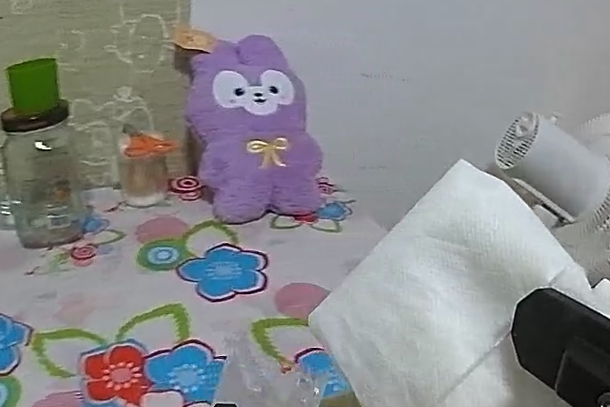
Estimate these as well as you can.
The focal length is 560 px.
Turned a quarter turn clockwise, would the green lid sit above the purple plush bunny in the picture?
yes
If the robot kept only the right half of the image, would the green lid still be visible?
no
